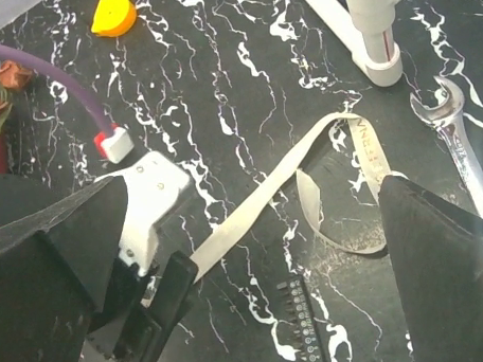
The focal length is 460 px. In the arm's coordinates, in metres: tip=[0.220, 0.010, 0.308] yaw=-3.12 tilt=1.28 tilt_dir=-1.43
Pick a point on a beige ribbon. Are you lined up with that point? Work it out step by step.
Beige ribbon: at (239, 220)
Where the gripper would land if it went straight down: (369, 265)
Gap right in the image: about -0.124 m
Gap up in the image: about 0.050 m
Image right, in the arm's axes = (cos(yaw), sin(yaw)) = (cos(-3.12), sin(-3.12)) = (-1.000, -0.022)
Image up, in the arm's axes = (-sin(yaw), cos(yaw)) = (0.022, -1.000)
Move = gap right * image right + gap up * image up = -0.124 * (-1.000, -0.022) + 0.050 * (0.022, -1.000) = (0.125, -0.047) m
New position = tip + move = (0.220, 0.010) + (0.125, -0.047) = (0.345, -0.037) m
Length of the move = sqrt(0.125^2 + (-0.047)^2) = 0.134 m
Lined up (within 0.02 m)? 0.134 >= 0.02, so no
